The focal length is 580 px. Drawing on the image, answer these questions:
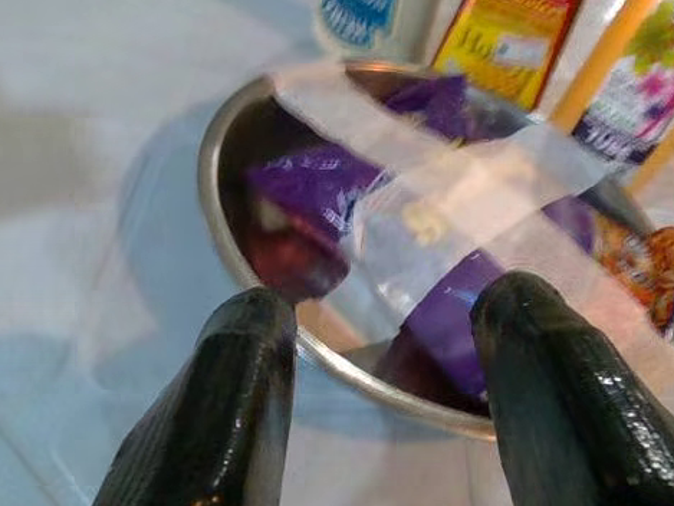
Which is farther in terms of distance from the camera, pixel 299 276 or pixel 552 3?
pixel 552 3

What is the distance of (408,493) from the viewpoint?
150mm

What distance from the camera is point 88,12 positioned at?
10.07 inches

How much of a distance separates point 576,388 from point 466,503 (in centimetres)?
10.3

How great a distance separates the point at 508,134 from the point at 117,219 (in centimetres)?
15.2

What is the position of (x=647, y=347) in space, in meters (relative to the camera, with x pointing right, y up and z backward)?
(0.091, -0.028, -0.164)

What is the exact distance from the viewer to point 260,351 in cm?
7.4

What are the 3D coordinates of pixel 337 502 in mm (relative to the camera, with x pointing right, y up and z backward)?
(0, -64, -144)

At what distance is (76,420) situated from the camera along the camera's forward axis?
0.139 m

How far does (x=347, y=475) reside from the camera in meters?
0.149

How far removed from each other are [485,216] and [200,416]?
0.134m

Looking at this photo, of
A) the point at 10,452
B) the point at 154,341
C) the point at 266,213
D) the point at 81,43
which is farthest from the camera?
the point at 81,43

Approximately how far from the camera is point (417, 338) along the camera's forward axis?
0.568ft

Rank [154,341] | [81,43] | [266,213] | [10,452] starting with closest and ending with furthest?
1. [10,452]
2. [154,341]
3. [266,213]
4. [81,43]

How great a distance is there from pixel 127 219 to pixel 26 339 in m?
0.050

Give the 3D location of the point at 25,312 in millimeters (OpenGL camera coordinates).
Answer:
(-84, -16, -154)

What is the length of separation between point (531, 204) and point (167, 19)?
0.617 feet

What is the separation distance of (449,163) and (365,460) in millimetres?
101

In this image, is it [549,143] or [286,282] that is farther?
[549,143]

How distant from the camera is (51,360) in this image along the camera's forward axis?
14.8 centimetres

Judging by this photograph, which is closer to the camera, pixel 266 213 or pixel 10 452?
pixel 10 452

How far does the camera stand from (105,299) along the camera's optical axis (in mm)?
163

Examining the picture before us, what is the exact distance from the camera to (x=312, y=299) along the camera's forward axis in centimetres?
17.9
